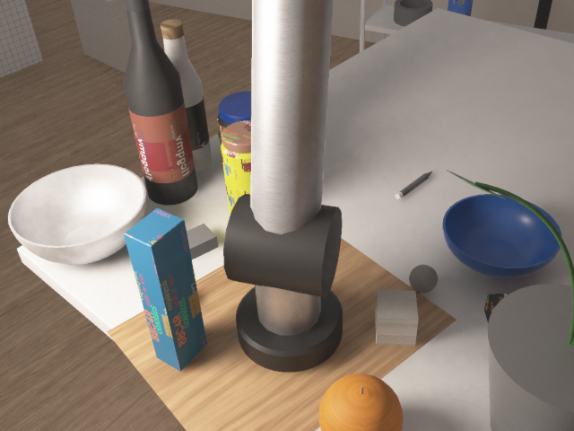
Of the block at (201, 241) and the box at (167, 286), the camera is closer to the box.
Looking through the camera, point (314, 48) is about 56 centimetres away.
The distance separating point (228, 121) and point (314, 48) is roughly 36 centimetres.
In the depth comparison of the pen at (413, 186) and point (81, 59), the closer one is the pen at (413, 186).
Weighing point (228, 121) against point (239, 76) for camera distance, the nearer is point (228, 121).
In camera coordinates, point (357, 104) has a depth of 116 centimetres.
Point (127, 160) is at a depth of 275 centimetres.
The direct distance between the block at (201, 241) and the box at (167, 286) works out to 22 centimetres.
